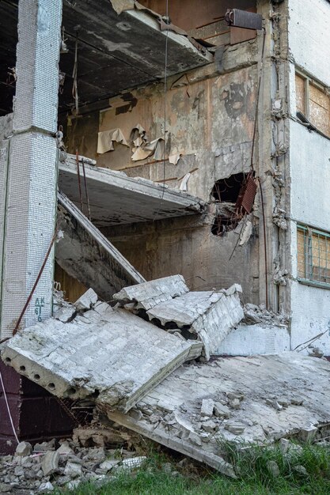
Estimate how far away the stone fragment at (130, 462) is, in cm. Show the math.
Endpoints: (115, 466), (145, 461)
Physical size ≈ 29.0 cm
Size in pixels = √((145 - 115)² + (466 - 461)²) = 30 px
Focal length ≈ 600 px
Depth = focal length × physical size / size in pixels = 600 × 29.0 / 30 = 580.0 cm
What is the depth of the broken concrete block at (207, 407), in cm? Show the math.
Endpoints: (208, 398), (208, 416)
Physical size ≈ 19.2 cm
Size in pixels = 416 - 398 = 18 px
Depth = focal length × physical size / size in pixels = 600 × 19.2 / 18 = 640.0 cm
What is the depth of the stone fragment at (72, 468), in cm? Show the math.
Endpoints: (64, 467), (82, 473)
Physical size ≈ 17.5 cm
Size in pixels = √((82 - 64)² + (473 - 467)²) = 19 px
Depth = focal length × physical size / size in pixels = 600 × 17.5 / 19 = 552.6 cm
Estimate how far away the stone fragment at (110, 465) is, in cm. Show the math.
Endpoints: (103, 470), (117, 459)
Physical size ≈ 17.5 cm
Size in pixels = √((117 - 103)² + (470 - 459)²) = 18 px
Depth = focal length × physical size / size in pixels = 600 × 17.5 / 18 = 583.3 cm
